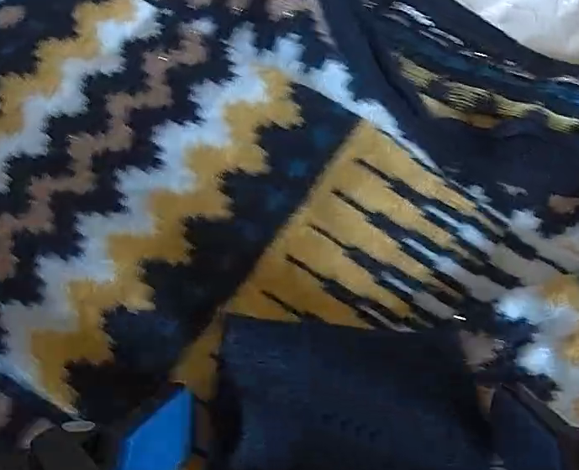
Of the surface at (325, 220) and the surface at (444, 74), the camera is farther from the surface at (444, 74).
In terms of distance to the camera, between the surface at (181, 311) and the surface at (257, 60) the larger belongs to the surface at (257, 60).
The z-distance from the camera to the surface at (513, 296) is 17.2 centimeters.
